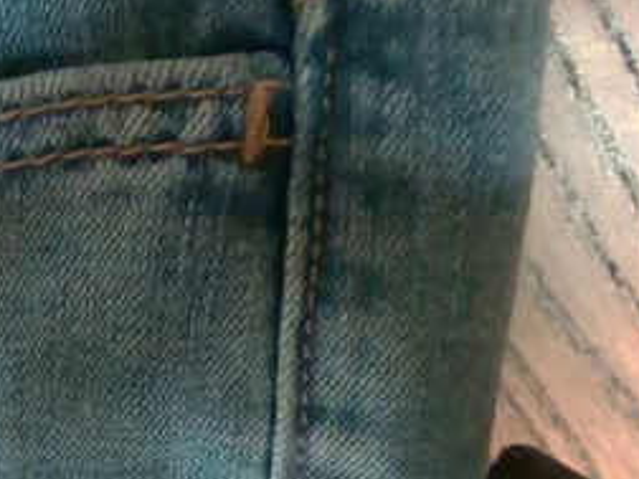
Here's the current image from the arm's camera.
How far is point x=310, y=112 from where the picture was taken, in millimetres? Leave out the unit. 80
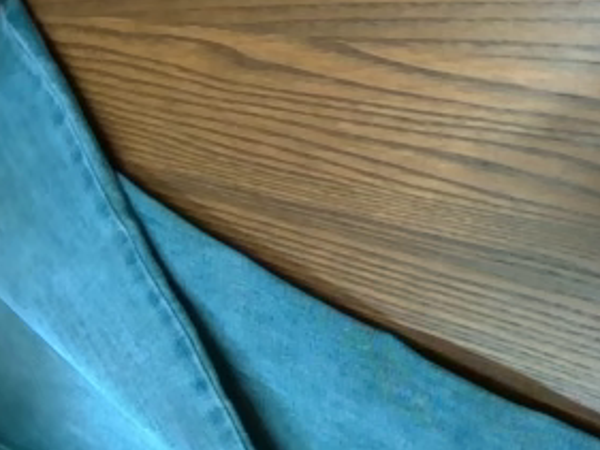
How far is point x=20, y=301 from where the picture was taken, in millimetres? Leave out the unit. 401
